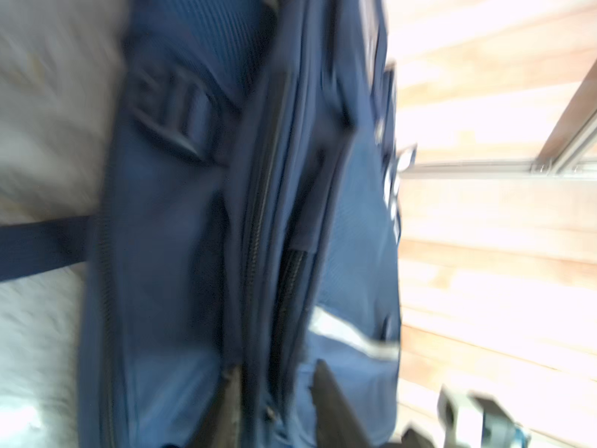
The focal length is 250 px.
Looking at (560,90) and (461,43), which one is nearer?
(461,43)

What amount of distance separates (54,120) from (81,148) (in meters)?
0.015

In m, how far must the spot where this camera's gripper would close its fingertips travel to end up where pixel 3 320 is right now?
0.125

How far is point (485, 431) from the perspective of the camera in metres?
0.221

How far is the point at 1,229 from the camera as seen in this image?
0.098 m

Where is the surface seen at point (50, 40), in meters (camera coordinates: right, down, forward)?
(-0.116, -0.080, 0.109)

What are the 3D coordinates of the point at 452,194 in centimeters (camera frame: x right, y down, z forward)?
(46.3, -8.3, 80.9)

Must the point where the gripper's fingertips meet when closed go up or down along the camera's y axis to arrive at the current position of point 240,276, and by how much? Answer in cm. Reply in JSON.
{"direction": "up", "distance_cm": 3.2}

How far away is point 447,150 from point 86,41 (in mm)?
824

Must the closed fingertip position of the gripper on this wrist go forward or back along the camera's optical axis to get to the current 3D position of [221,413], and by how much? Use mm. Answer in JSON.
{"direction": "back", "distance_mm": 27}

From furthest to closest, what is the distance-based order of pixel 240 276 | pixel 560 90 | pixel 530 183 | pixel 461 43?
1. pixel 530 183
2. pixel 560 90
3. pixel 461 43
4. pixel 240 276

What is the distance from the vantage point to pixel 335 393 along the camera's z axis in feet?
0.244

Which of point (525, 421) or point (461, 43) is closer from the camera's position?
point (461, 43)

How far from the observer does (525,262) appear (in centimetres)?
70.3

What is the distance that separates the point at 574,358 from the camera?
62.9 centimetres

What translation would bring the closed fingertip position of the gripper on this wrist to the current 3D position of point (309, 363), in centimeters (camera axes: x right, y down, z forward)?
(1.3, 0.1, 1.1)

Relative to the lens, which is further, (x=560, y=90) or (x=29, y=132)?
(x=560, y=90)

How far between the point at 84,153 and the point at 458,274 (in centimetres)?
87.1

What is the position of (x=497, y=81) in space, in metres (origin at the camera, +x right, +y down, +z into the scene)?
(0.368, -0.248, 0.510)

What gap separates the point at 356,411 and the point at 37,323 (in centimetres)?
18.1

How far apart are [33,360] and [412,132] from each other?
0.774 metres

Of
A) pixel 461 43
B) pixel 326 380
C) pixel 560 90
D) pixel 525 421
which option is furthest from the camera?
pixel 525 421

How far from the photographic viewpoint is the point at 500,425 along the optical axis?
220 millimetres

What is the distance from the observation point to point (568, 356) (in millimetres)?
633

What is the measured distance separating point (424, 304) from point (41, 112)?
875mm

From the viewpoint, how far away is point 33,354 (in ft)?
0.363

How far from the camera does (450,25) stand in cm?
42.1
